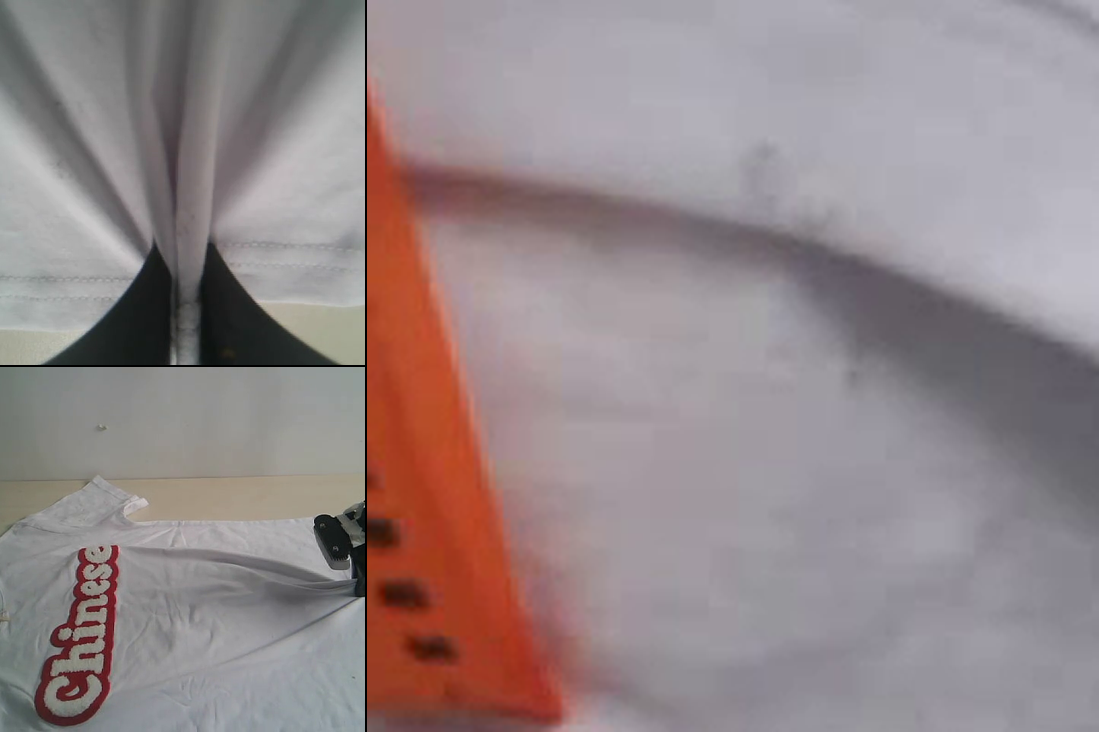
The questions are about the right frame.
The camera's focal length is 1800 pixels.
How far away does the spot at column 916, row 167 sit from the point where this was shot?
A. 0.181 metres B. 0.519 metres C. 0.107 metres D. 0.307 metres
C

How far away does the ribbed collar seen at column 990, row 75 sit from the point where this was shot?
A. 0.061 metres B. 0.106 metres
B

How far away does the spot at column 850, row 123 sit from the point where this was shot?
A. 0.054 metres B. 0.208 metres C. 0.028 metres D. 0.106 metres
D

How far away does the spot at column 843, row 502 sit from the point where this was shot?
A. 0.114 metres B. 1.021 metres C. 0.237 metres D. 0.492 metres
A

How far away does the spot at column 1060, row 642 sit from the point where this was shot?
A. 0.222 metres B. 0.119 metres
B

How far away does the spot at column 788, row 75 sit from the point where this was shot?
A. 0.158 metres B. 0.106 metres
B

